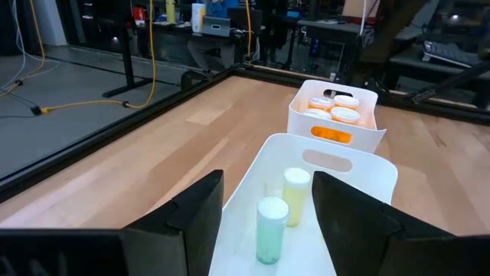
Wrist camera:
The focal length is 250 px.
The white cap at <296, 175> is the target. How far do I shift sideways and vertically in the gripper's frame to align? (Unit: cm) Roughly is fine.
You'd move 4 cm right and 7 cm down.
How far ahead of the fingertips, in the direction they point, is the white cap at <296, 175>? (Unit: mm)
130 mm along the approach axis.
